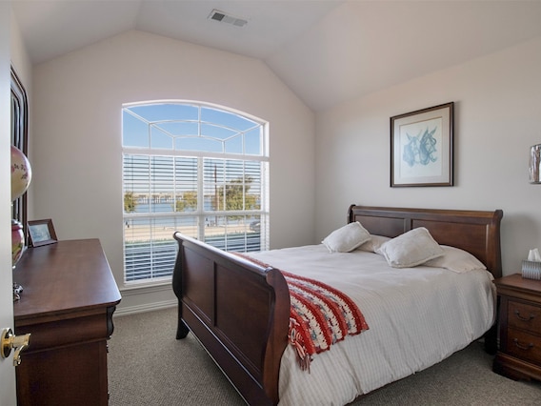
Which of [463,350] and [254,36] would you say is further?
[254,36]

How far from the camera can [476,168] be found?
3062 millimetres

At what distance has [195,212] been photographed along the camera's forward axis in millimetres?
4070

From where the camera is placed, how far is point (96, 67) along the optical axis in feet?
11.1

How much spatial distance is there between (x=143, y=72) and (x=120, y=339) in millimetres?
2858

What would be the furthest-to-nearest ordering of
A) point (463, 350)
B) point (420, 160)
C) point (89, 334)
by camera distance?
point (420, 160) → point (463, 350) → point (89, 334)

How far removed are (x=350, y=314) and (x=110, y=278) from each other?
51.0 inches

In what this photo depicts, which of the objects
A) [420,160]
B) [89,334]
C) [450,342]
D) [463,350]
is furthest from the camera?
[420,160]

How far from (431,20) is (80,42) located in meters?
3.34

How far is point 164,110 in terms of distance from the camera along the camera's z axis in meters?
3.85

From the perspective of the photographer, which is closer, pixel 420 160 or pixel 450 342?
pixel 450 342

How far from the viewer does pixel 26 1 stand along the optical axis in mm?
2037

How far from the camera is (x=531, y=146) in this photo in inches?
98.7

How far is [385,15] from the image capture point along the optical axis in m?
3.04

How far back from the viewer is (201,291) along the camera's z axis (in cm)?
252

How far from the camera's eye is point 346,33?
3.43 metres

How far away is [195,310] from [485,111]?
3.12 metres

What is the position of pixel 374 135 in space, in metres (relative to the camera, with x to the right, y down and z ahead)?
(1.28, -0.83, 4.00)

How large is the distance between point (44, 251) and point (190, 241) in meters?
1.05

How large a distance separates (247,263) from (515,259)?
8.13 ft

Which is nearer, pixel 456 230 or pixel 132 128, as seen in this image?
pixel 456 230

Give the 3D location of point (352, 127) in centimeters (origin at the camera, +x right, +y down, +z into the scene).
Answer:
(109, -100, 428)

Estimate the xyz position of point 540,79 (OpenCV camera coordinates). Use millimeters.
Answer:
(2172, -995, 2665)
